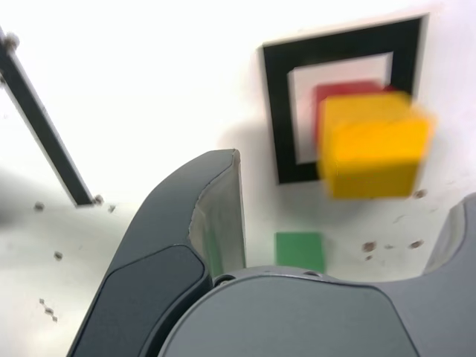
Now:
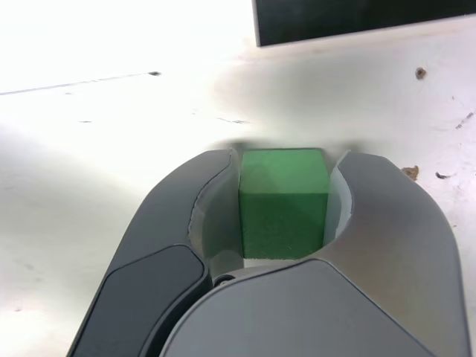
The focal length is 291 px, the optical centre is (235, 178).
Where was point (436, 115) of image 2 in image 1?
[380, 217]
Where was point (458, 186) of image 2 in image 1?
[398, 252]
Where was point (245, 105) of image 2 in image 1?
[267, 212]
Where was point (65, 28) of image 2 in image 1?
[163, 174]
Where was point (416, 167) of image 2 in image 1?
[371, 243]
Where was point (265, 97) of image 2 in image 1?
[279, 208]
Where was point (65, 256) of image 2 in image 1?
hidden
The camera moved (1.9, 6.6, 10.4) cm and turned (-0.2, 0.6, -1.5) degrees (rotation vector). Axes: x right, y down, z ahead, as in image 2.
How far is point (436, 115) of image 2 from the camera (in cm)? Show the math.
Same point in image 1: (380, 217)
Lens distortion: small
Corrected for the turn = (380, 217) rotated by (0.2, -0.6, 1.5) degrees = (375, 219)
Shift in y = 219 - 115 = 104 px
Pixels from centre = 219 - 178 = 41 px
Depth = (focal length * move down - pixels from centre * move ahead) / shift = (291 * 6.6 - 41 * 10.4) / 104 = (1920.6 - 426.4) / 104 = 1494.2 / 104 = 14.4 cm
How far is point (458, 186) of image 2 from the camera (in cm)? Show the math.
Same point in image 1: (398, 252)
Lens distortion: small
Corrected for the turn = (398, 252) rotated by (0.2, -0.6, 1.5) degrees = (392, 255)
Shift in y = 255 - 186 = 69 px
Pixels from centre = 255 - 178 = 77 px
Depth = (focal length * move down - pixels from centre * move ahead) / shift = (291 * 6.6 - 77 * 10.4) / 69 = (1920.6 - 800.8) / 69 = 1119.8 / 69 = 16.2 cm
